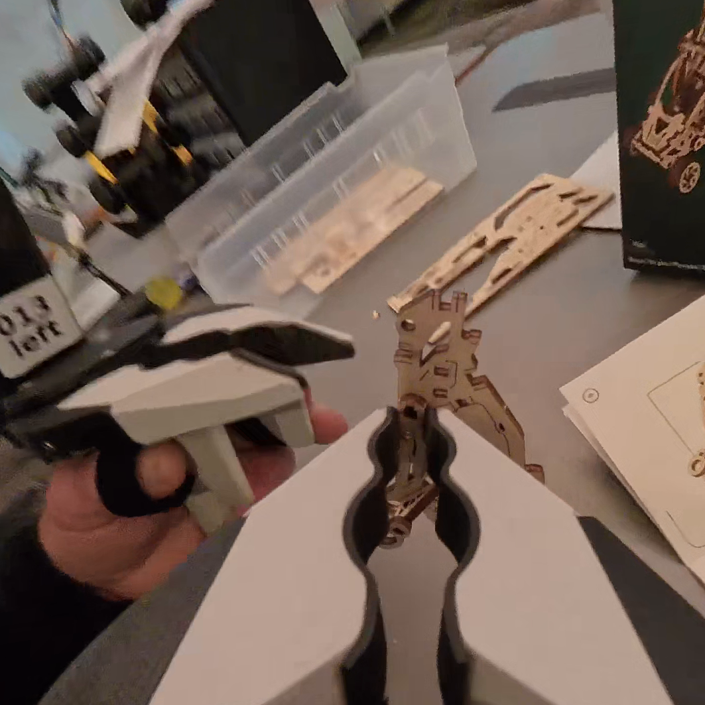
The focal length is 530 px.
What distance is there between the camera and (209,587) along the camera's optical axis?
77mm

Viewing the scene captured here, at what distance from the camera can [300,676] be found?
0.06 metres

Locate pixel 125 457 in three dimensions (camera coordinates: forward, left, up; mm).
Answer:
(195, 80, -40)

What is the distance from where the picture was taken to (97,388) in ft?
0.68

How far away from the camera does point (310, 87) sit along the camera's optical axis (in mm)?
753

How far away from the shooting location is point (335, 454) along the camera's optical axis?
0.11 meters

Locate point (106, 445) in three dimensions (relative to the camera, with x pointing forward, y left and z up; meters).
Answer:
(0.194, 0.085, -0.035)

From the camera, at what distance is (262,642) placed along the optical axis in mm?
66

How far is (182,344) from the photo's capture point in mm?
223

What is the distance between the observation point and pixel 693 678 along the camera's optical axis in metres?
0.06

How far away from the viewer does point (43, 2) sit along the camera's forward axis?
15.086 ft

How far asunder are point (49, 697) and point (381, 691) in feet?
0.62

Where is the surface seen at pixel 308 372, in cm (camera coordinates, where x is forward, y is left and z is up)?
(46.4, 3.5, -2.3)
